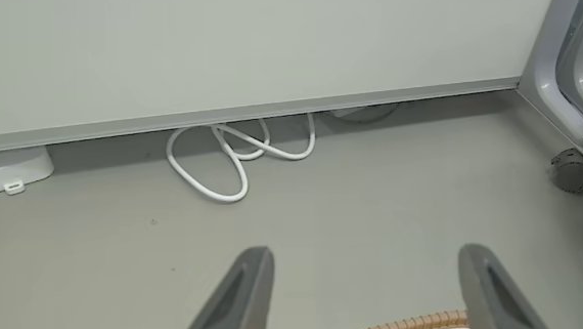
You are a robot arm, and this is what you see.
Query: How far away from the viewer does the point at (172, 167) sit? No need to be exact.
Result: 26 inches
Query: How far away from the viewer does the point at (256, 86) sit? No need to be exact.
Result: 24 inches
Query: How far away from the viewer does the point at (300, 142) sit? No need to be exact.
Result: 28 inches
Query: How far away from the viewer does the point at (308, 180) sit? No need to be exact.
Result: 26 inches
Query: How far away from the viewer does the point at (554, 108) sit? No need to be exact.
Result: 27 inches
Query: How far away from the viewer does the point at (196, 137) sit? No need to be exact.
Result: 28 inches
